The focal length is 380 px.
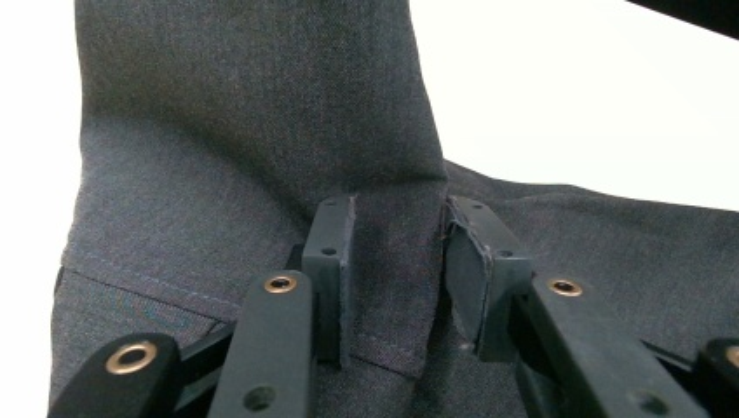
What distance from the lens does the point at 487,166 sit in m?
0.185

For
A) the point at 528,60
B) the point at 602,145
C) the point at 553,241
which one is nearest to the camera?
the point at 553,241

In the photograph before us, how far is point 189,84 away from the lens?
97mm

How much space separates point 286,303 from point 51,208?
0.443 feet

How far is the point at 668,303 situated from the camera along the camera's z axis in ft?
0.455

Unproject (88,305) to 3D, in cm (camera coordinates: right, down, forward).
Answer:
(-6.8, 2.3, 9.1)

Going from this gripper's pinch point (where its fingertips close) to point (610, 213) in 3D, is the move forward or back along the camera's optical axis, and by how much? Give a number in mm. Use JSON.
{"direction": "forward", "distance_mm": 48}

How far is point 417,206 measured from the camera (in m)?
0.111

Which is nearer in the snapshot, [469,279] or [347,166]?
[469,279]

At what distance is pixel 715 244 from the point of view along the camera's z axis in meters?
0.158

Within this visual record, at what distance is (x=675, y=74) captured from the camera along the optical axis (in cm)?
26.6

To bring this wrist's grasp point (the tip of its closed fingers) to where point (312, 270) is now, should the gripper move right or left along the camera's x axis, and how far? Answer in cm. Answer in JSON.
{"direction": "left", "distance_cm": 2.1}

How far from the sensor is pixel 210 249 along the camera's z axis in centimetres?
10.4

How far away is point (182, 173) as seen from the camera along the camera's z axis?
0.375 feet

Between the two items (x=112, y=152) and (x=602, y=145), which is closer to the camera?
(x=112, y=152)

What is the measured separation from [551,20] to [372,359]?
0.310 m

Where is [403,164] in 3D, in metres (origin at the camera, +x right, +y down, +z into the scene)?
(0.010, -0.013, 0.110)

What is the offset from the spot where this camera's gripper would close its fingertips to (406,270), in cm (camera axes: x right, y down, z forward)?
(0.1, 1.0, -0.4)

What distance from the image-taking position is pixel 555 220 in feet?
0.516

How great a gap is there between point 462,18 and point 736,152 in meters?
0.190

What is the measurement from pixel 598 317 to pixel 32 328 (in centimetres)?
15.5

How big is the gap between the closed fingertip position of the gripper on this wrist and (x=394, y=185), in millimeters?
15

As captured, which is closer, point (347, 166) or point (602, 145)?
point (347, 166)

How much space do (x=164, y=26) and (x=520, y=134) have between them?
0.566ft

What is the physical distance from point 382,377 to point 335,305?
3.3 centimetres

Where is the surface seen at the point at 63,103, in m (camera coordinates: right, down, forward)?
(-0.147, -0.051, 0.180)

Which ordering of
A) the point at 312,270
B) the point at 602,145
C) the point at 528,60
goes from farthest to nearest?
the point at 528,60 > the point at 602,145 > the point at 312,270
